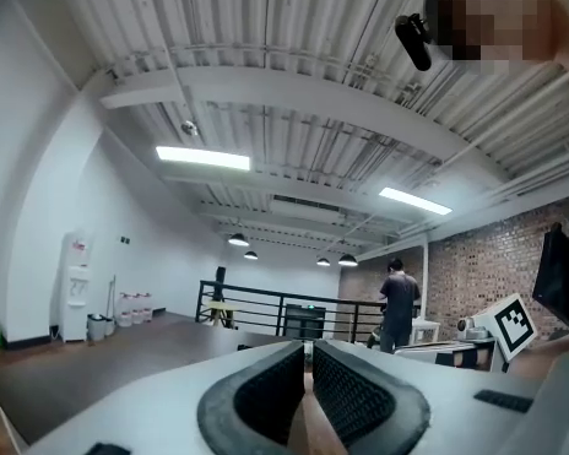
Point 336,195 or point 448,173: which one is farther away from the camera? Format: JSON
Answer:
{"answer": "point 336,195"}
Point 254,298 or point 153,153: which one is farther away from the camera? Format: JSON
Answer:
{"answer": "point 254,298"}
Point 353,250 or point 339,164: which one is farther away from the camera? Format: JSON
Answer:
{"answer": "point 353,250"}
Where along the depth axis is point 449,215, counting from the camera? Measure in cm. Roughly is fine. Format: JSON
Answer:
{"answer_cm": 278}
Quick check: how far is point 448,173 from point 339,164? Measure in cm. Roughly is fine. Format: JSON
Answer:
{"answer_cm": 168}
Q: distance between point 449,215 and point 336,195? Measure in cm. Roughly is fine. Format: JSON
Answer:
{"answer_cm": 229}
